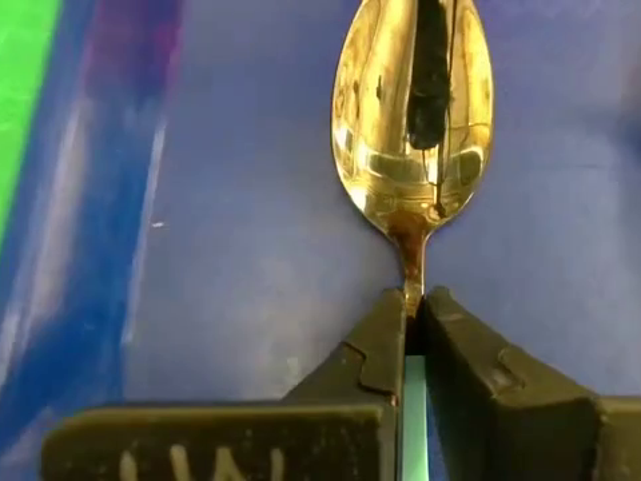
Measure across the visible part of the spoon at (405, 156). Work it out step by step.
Real span ≈ 3.8 cm
Edge pixels: (334, 153), (486, 161)
Span in pixels = √((486 - 334)² + (161 - 153)²) = 152 px
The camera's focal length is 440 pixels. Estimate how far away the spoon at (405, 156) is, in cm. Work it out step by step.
Depth = focal length · real span / span in pixels = 440 · 3.8 / 152 = 11.0 cm
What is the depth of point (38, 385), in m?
0.097
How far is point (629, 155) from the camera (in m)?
0.121
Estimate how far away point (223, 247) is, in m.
0.112
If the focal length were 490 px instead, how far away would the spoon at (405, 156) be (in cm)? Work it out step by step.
Depth = focal length · real span / span in pixels = 490 · 3.8 / 152 = 12.2 cm
